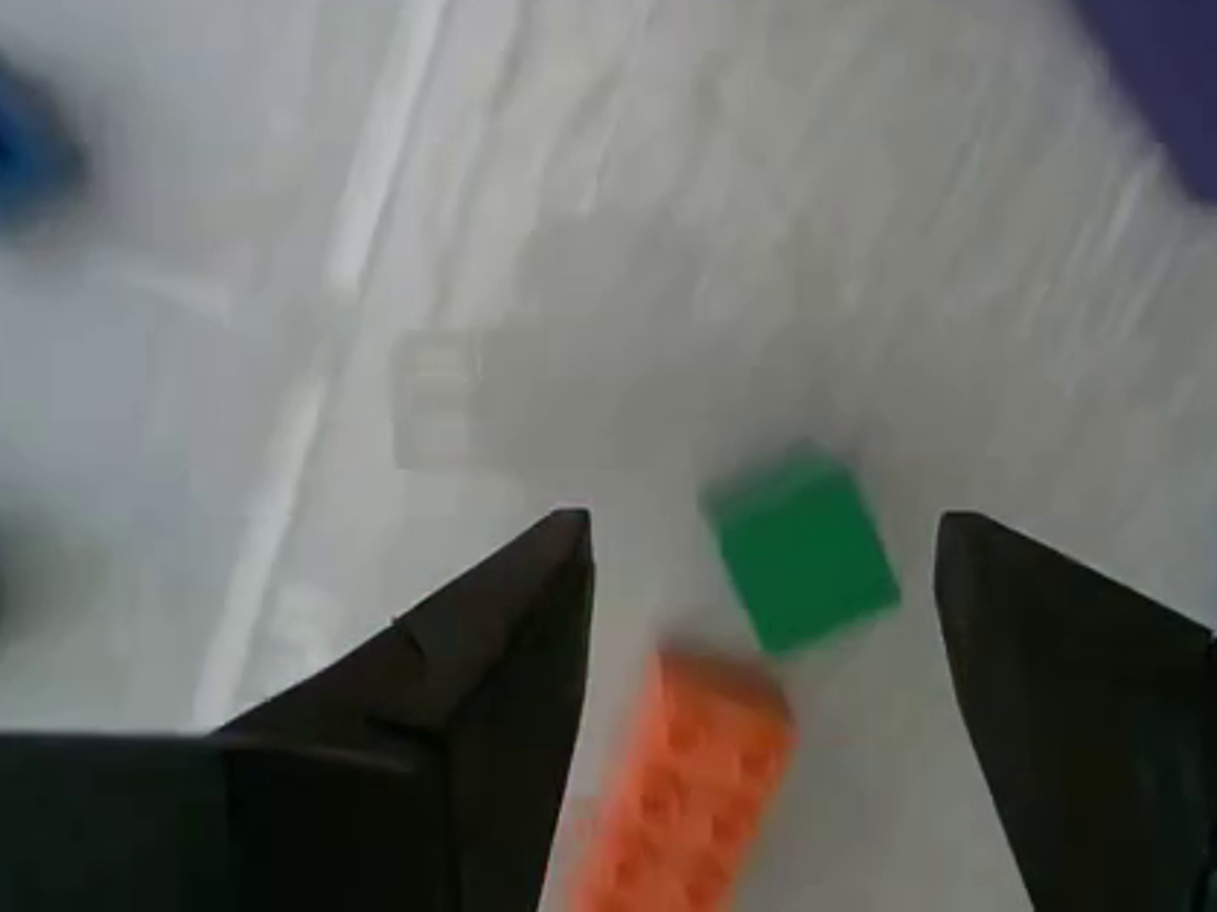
The physical width of the small green cube comes out to 0.03 m.
The distance between the lens and the small green cube is 0.19 m.
Measured in 3D, the distance from the orange block at (668,773) to the small green cube at (799,555) is 0.06 m.
From the lens, the orange block is about 0.20 m away.
